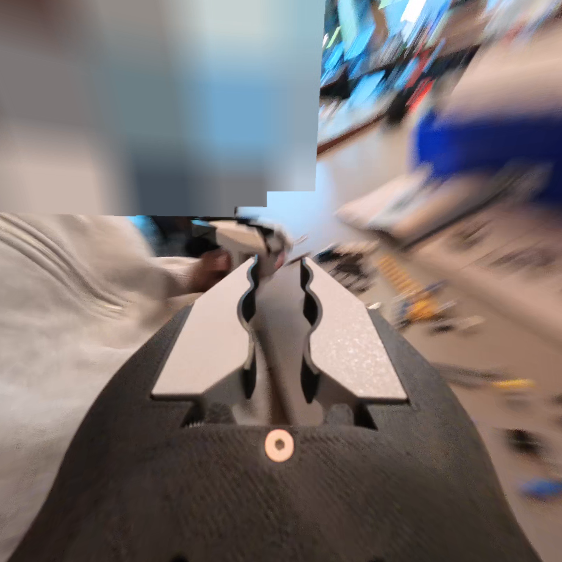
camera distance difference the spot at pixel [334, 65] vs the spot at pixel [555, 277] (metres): 3.41
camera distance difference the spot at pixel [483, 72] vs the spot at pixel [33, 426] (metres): 0.16
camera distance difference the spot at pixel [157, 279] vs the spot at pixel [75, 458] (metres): 0.20
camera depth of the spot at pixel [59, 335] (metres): 0.16
